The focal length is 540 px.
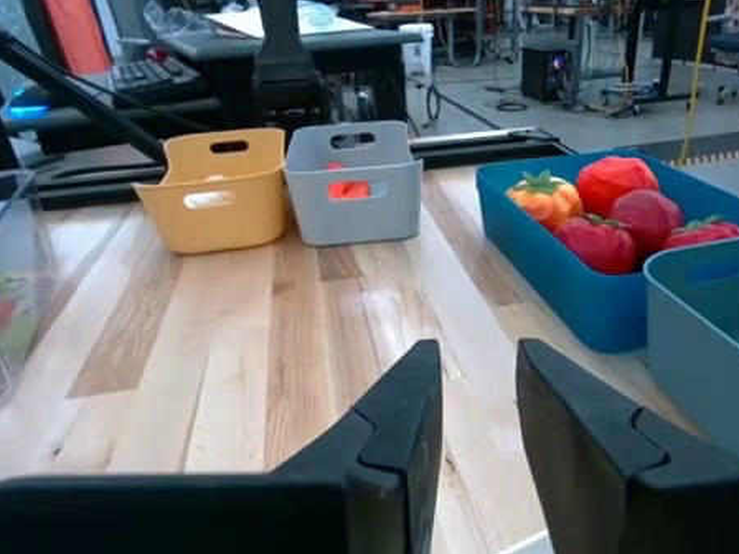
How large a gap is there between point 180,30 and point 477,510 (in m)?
1.344

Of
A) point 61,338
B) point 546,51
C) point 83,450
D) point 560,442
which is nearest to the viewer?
point 560,442

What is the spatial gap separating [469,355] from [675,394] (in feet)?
0.443

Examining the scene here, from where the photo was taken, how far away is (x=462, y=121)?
4.754 metres

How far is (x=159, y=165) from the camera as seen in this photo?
2.619ft

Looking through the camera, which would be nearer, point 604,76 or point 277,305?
point 277,305

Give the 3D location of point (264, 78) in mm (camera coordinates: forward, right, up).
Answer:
(679, -127, 246)

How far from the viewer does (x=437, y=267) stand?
1.630ft

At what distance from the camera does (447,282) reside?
470 mm

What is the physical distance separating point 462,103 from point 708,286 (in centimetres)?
545.7

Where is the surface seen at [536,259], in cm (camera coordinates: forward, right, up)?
(42.0, 13.6, 1.4)

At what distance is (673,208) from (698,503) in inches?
17.88

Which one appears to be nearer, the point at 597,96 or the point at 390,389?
the point at 390,389

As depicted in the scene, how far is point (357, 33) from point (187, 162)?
2.003 ft

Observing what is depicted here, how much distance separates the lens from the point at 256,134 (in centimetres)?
69.7

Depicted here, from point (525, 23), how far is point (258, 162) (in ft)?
20.044

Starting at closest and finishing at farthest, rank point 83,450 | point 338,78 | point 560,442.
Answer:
point 560,442 < point 83,450 < point 338,78

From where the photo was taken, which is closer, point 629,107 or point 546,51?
point 629,107

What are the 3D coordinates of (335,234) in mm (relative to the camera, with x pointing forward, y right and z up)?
(551, -32, 43)

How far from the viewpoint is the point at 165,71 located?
3.561ft

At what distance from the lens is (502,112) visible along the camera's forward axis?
493.6 centimetres

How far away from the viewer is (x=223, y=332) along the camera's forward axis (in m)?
0.434

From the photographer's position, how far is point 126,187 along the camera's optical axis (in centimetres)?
73.5
